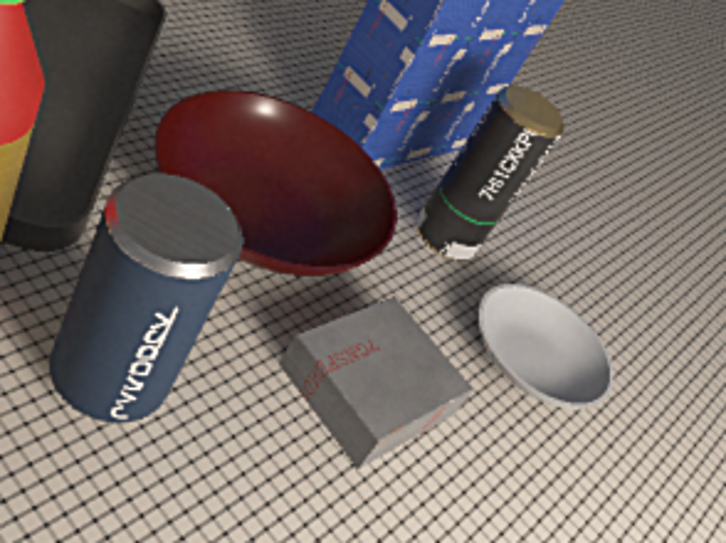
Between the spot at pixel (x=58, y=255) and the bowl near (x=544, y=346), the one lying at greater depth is the bowl near (x=544, y=346).
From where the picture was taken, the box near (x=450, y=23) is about 63.8 centimetres away.
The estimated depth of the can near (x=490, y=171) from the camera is 64.3 centimetres.
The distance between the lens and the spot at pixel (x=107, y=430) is 47.7 centimetres.
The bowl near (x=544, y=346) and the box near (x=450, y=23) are 24.0 centimetres apart.
